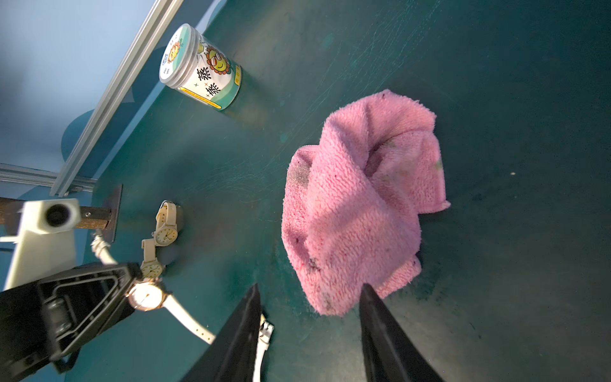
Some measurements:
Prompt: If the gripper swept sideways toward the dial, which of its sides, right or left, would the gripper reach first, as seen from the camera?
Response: Right.

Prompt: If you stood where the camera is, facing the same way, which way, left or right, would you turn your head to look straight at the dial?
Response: Left.

